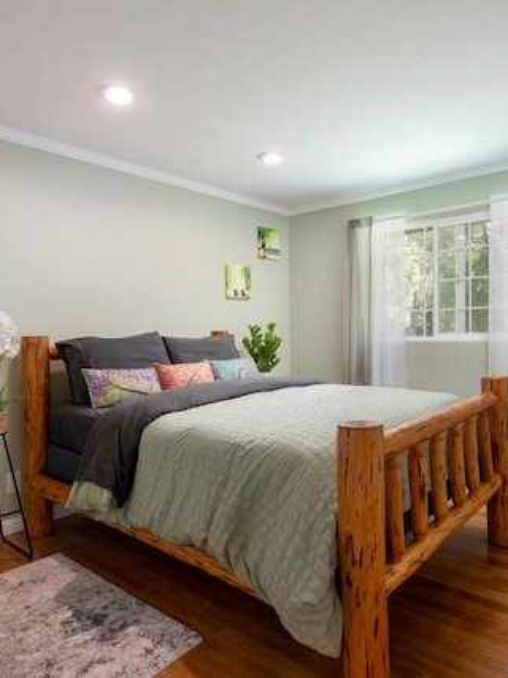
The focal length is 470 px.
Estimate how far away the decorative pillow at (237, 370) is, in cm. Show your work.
Opposite edges: (212, 371), (256, 367)
Real span ≈ 31.3 cm
Apparent span = sqrt((256 - 212)^2 + (371 - 367)^2) = 44 px
Distance = focal length * real span / apparent span = 470 * 31.3 / 44 = 334.3 cm
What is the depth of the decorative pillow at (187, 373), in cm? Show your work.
Opposite edges: (158, 377), (212, 367)
Real span ≈ 34.4 cm
Apparent span = sqrt((212 - 158)^2 + (377 - 367)^2) = 55 px
Distance = focal length * real span / apparent span = 470 * 34.4 / 55 = 294.0 cm
